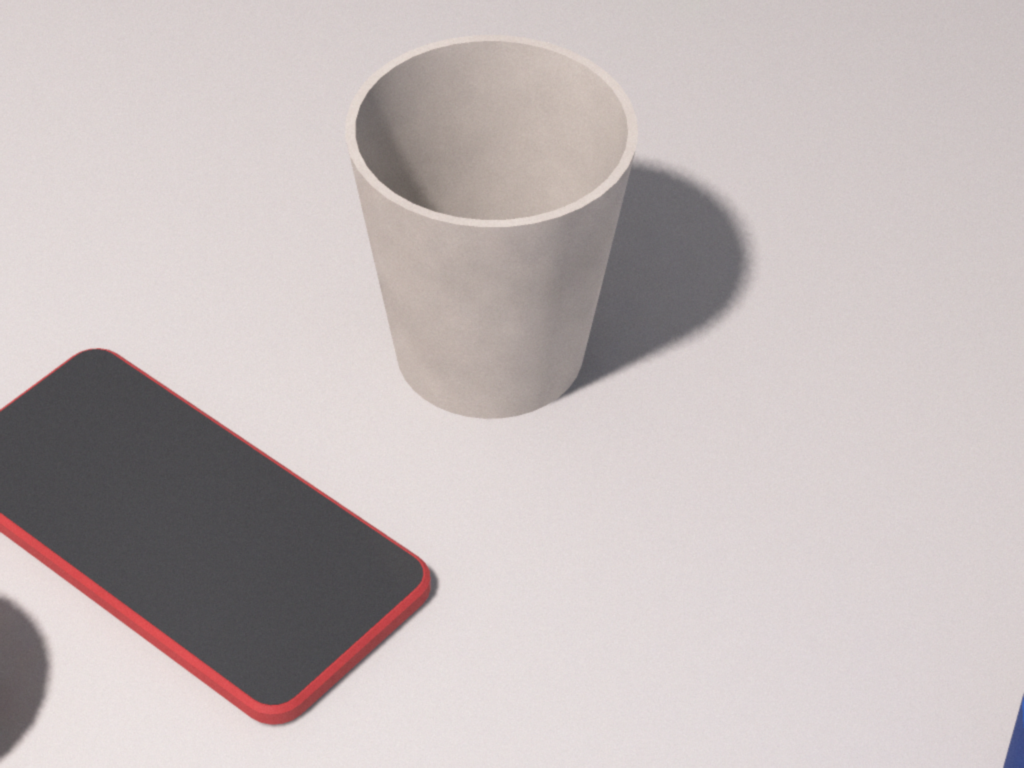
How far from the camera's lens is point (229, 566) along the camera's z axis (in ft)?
2.378

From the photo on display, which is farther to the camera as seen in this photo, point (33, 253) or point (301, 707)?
point (33, 253)

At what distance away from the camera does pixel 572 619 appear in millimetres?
723

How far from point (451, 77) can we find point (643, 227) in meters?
0.108

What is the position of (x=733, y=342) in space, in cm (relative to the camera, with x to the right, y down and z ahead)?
(7.3, -1.4, 80.2)

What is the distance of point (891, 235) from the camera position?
0.839m

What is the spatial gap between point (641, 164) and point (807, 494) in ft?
0.523

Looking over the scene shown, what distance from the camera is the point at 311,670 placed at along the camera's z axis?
699 millimetres

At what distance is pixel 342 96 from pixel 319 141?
2.6 cm

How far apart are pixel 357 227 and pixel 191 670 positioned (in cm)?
19.5

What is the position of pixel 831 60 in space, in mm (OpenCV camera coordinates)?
(118, -119, 903)

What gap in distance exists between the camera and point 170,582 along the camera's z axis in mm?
720

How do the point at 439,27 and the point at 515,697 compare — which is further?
the point at 439,27

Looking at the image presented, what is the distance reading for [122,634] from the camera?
71.7 cm

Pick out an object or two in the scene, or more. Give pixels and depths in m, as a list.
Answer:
- phone [197, 536]: 0.733 m

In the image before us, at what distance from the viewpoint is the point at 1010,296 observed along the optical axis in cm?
81.9

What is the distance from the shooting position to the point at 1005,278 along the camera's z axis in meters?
0.825

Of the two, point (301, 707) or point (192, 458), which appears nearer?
point (301, 707)
